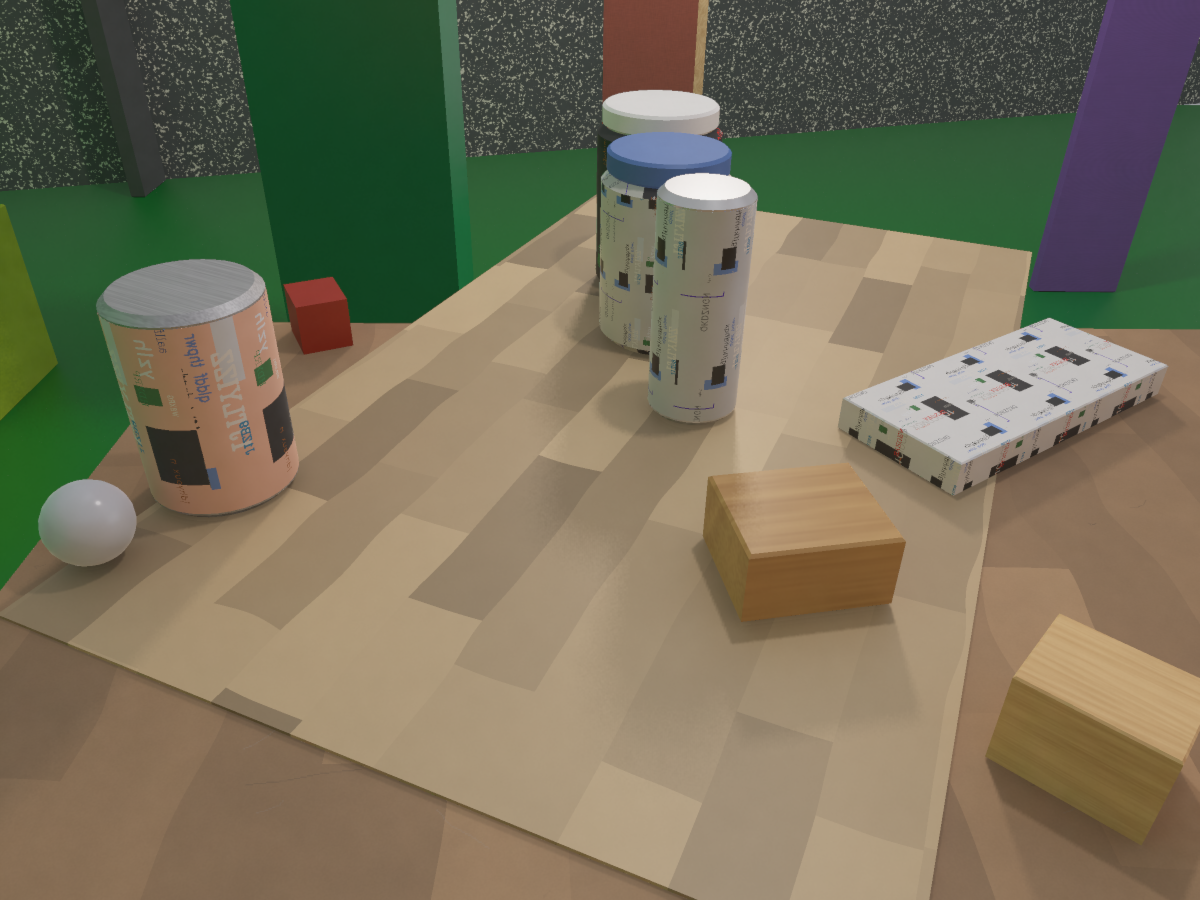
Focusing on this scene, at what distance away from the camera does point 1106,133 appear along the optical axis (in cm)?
253.3

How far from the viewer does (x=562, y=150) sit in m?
3.969

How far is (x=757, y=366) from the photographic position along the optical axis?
618 millimetres

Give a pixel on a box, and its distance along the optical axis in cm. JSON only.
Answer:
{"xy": [999, 402], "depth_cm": 54.0}

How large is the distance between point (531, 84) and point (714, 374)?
3572 mm

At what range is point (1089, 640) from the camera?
350 millimetres

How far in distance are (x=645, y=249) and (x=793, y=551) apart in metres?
0.256

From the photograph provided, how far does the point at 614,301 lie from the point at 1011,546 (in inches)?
11.20

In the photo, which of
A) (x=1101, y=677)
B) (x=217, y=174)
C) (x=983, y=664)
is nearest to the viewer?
(x=1101, y=677)

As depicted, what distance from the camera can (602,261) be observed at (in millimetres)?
619

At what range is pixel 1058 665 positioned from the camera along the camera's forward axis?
33.9 cm

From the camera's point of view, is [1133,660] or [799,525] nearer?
[1133,660]

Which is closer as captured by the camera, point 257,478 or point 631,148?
point 257,478

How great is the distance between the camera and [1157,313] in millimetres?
2665

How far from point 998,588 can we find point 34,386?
2351 mm

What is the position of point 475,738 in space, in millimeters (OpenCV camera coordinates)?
(-47, 110, 361)

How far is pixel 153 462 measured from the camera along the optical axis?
458 mm

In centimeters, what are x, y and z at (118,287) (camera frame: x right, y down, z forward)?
(-22.3, -7.5, 44.0)
